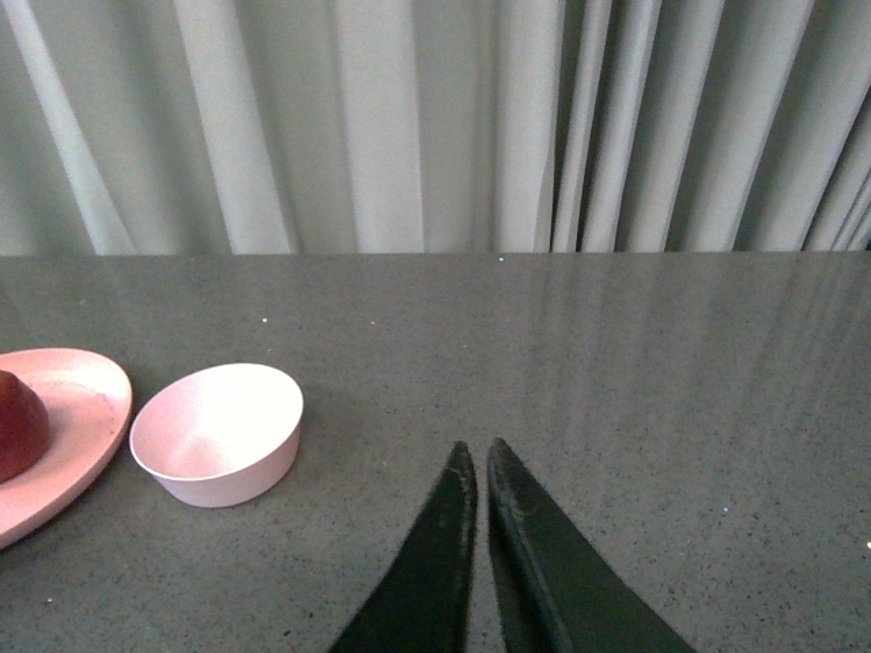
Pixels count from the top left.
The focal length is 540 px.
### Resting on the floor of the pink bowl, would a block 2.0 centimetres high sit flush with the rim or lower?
yes

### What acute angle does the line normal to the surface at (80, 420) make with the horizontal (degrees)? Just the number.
90

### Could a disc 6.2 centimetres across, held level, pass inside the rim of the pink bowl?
yes

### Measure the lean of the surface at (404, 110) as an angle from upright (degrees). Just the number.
3

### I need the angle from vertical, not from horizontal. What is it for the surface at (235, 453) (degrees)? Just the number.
86

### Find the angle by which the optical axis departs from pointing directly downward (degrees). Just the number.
58

